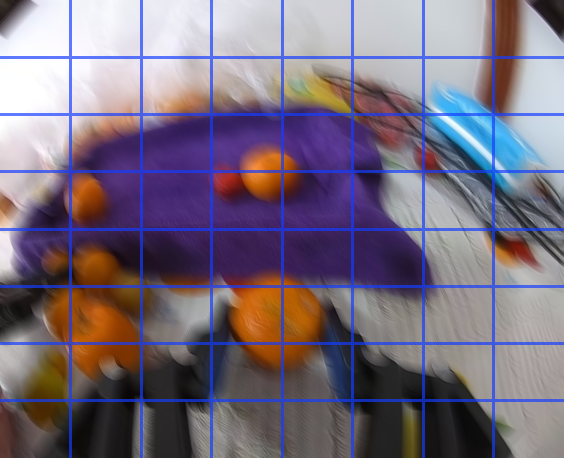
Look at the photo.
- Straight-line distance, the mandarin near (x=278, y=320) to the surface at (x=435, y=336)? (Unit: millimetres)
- ~92 mm
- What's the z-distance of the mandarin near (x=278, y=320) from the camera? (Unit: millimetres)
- ~92 mm
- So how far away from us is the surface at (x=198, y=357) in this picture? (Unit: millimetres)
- ~72 mm
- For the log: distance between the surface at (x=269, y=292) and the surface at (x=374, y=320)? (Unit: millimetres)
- ~63 mm
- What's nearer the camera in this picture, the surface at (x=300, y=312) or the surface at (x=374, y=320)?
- the surface at (x=300, y=312)
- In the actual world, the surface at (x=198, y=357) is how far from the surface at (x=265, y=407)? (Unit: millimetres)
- ~47 mm
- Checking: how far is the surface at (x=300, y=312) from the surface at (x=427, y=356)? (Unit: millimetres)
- ~78 mm
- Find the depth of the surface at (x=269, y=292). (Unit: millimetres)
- ~101 mm
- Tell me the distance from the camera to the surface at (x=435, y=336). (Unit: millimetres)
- ~106 mm
